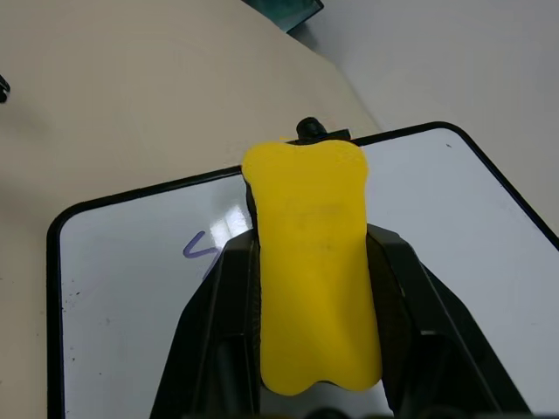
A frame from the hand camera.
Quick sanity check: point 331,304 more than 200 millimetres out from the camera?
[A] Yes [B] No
B
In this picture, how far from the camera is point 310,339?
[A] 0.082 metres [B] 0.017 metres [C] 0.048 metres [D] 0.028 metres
A
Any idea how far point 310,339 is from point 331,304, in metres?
0.010 metres
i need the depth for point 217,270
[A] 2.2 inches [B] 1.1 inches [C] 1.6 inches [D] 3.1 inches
D
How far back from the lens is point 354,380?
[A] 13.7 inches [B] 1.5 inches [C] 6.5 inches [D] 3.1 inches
D
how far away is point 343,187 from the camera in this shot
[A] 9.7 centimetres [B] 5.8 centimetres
A
